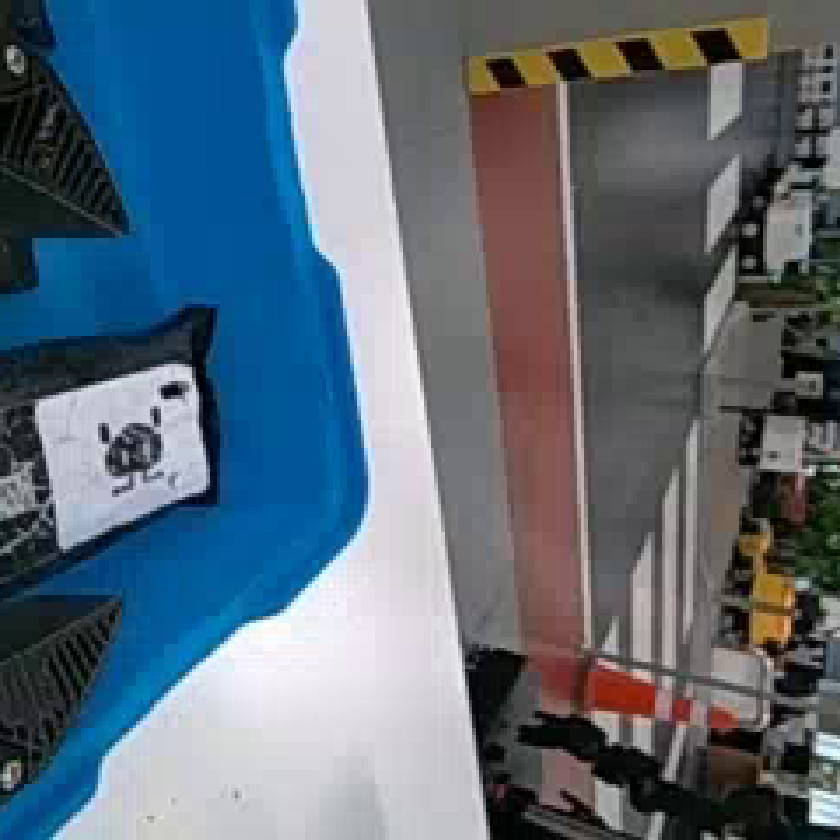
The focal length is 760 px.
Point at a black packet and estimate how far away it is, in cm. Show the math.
Position in the image: (15, 453)
Edges: (14, 352), (59, 571)
Size in the image = √((59 - 14)² + (571 - 352)²) = 224 px
Real size ≈ 7.6 cm
Distance = focal length × real size / size in the image = 760 × 7.6 / 224 = 25.8 cm
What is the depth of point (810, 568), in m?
9.98
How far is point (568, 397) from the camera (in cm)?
346.1
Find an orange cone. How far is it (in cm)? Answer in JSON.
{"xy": [621, 694], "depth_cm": 391.2}
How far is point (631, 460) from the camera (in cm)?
458.1
